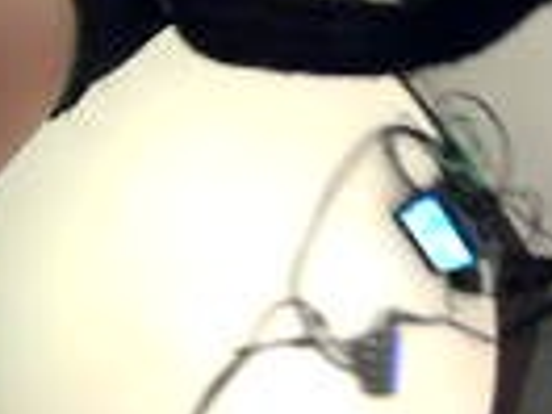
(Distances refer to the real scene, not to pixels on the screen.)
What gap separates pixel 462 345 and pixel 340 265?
229 millimetres

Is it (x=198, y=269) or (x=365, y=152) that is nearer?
(x=198, y=269)

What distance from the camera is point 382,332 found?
13.65 inches

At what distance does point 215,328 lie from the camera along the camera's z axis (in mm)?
297

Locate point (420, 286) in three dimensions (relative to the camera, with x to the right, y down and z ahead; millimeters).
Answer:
(186, 98, 408)

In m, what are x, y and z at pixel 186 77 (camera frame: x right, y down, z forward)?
(-0.103, -0.150, 0.373)

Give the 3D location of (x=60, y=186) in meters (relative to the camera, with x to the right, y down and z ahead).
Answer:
(-0.202, -0.031, 0.288)

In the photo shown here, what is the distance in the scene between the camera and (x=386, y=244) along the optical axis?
40.7cm

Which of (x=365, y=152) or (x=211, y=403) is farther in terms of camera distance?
(x=365, y=152)

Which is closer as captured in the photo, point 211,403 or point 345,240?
point 211,403

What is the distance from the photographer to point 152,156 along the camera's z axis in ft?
1.082

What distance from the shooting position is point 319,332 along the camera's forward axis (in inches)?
12.95

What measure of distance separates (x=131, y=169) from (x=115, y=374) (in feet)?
0.613

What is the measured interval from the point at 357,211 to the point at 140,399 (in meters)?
0.308

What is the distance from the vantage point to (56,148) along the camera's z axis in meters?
0.299

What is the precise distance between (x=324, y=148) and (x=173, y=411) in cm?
32.6

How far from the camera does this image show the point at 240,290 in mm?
318

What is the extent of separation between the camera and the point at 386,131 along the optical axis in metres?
0.460

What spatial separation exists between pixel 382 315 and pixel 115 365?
0.292 meters

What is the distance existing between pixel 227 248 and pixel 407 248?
0.769ft

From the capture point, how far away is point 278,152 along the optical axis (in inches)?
15.18
